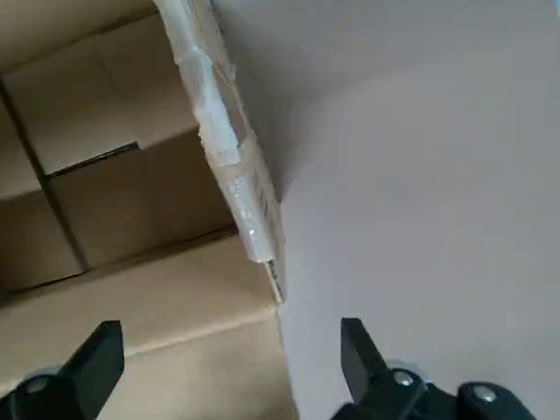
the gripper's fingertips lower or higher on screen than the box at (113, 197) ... lower
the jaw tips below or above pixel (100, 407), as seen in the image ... above
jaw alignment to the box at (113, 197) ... left 0.144 m, then up 0.021 m
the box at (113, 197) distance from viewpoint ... 0.394 m
